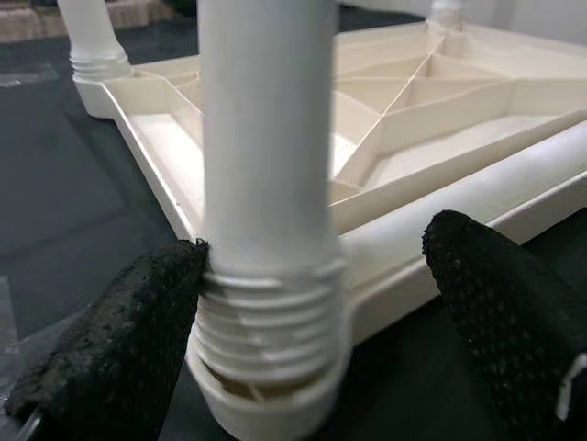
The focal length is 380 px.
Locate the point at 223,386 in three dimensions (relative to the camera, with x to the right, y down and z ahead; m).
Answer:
(-0.022, 0.048, 0.107)

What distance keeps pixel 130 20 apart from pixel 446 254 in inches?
32.31

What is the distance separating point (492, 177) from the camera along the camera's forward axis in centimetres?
16.9

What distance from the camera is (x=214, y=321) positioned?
102mm

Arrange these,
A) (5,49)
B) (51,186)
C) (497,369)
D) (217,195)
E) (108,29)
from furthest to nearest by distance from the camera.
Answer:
(5,49)
(108,29)
(51,186)
(217,195)
(497,369)

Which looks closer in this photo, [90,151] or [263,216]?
[263,216]

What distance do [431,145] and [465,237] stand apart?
215 millimetres

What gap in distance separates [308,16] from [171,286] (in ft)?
0.213

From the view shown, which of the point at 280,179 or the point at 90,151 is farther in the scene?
the point at 90,151

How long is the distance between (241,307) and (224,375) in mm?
23

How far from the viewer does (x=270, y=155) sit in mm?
87

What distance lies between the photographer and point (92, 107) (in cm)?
35.9

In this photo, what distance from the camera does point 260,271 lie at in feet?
0.316

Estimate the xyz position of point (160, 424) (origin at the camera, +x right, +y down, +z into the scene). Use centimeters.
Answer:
(-2.7, 3.9, 7.1)

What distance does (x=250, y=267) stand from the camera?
0.096 metres

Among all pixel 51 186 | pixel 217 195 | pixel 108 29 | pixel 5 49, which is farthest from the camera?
pixel 5 49

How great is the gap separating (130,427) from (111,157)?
298 millimetres

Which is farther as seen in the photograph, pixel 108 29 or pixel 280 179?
pixel 108 29

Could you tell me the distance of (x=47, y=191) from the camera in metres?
0.278

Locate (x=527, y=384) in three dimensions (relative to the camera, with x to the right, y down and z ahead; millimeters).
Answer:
(39, 27, 62)

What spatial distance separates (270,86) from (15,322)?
0.644 ft

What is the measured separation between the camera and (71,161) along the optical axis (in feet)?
1.014

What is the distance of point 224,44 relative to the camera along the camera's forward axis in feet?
0.271
